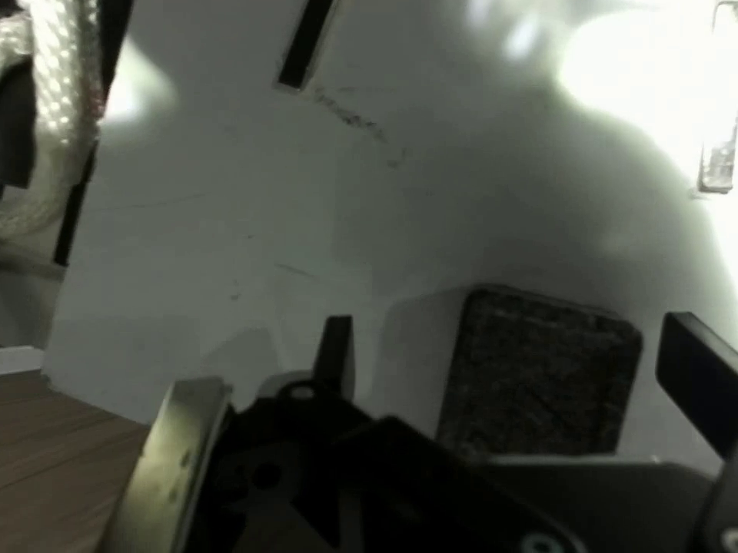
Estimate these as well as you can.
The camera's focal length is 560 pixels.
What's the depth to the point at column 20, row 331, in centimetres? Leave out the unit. 130
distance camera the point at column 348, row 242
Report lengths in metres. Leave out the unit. 0.20
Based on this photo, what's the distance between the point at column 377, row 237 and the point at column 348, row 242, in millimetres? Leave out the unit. 10
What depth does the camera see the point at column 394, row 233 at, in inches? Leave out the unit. 8
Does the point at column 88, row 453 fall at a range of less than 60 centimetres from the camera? no
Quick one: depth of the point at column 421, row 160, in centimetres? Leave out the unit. 19
